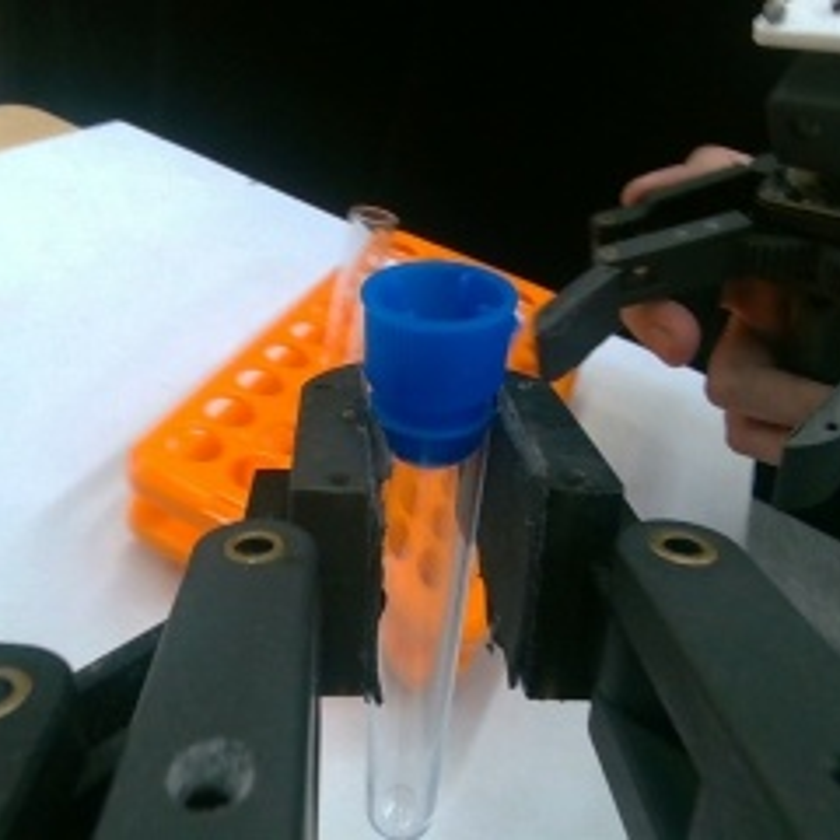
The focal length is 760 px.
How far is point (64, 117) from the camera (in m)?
1.374
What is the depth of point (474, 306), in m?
0.097
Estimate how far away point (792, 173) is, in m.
0.232
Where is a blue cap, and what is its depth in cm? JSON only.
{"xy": [439, 302], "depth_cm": 9.9}
